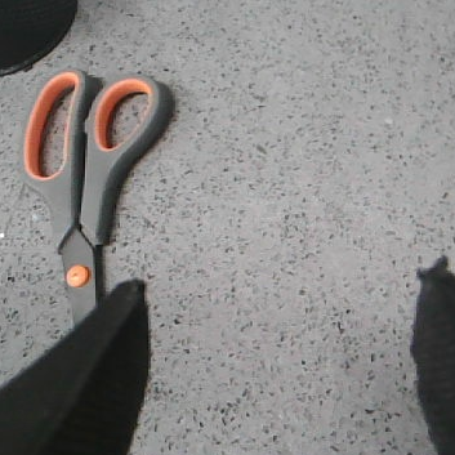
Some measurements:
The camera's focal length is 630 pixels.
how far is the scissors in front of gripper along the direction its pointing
Around 7.3 in forward.
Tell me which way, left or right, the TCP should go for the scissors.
Confirmed: left.
